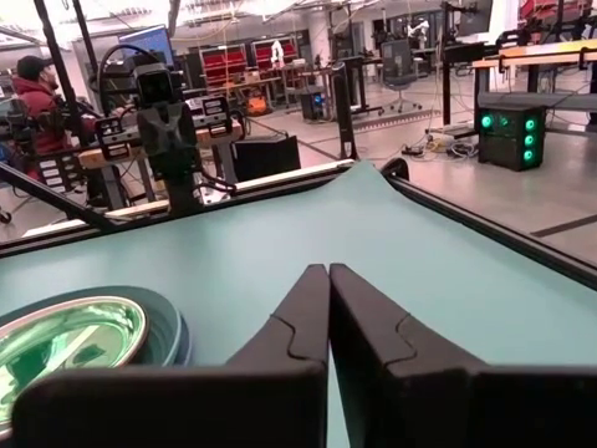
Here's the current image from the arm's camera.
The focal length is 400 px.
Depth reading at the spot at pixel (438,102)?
4.77 m.
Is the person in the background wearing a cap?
Yes, the person at the left is wearing a dark cap.
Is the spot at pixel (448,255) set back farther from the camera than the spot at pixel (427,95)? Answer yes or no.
No.
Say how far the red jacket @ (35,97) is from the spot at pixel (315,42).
3.41 m.
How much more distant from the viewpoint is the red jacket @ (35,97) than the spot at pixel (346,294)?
2.02 m.
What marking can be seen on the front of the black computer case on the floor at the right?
It has glowing green circles on it.
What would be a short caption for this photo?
Robot gripper over a table in a workshop
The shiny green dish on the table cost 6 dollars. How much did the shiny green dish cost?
6 dollars
